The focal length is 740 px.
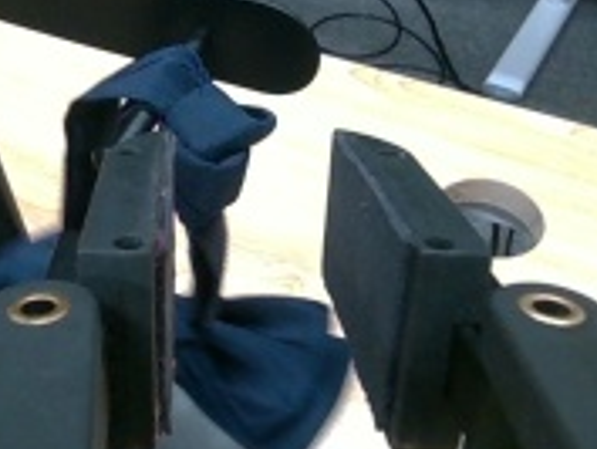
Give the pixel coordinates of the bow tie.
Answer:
[261, 373]

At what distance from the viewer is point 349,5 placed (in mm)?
1587

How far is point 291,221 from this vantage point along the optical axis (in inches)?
14.04

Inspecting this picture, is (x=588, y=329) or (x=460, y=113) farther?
(x=460, y=113)

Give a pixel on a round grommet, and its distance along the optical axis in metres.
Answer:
[490,210], 0.380 metres

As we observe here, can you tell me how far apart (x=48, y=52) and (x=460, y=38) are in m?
1.198

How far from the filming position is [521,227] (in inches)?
14.47

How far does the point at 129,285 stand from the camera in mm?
74

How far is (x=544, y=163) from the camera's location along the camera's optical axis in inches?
15.13

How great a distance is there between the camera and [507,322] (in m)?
0.070

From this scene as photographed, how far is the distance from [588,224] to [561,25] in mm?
1252

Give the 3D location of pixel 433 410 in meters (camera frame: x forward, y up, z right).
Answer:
(0.083, -0.020, 0.014)

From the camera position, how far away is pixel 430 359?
80 mm

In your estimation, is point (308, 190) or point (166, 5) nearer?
point (166, 5)

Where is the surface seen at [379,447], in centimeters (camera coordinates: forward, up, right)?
(28.5, -8.2, 2.8)

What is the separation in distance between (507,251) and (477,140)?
6.9 cm

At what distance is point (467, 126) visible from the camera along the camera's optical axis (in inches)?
15.83

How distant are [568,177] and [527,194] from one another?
2.5 centimetres

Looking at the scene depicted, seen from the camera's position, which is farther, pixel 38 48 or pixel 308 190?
pixel 38 48
